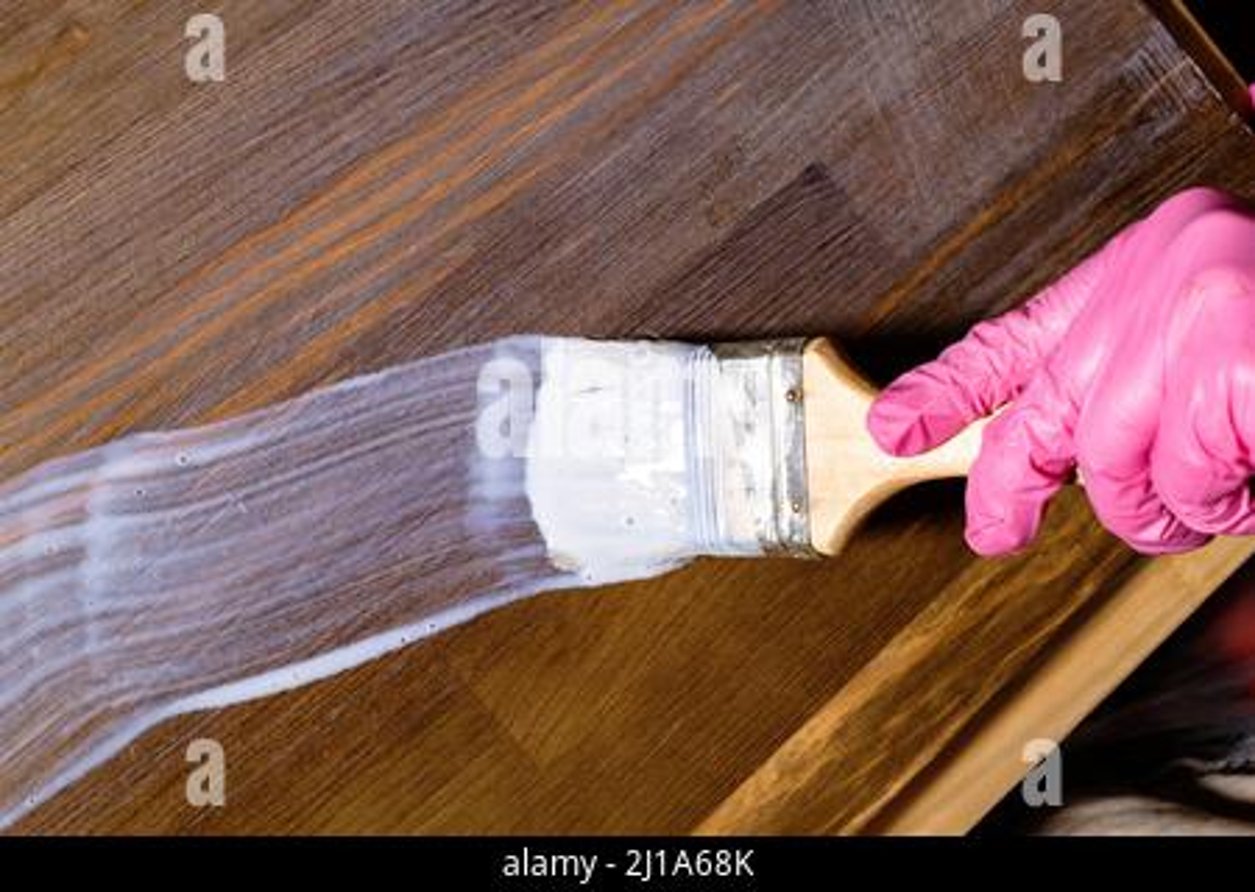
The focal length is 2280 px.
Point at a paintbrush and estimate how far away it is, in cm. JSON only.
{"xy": [698, 450], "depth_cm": 67.4}
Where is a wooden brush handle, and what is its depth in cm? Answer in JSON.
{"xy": [857, 452], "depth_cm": 65.7}
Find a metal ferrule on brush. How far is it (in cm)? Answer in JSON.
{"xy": [748, 450], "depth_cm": 66.8}
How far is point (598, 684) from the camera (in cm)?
70.7
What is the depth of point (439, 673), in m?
0.704
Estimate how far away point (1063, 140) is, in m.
0.706
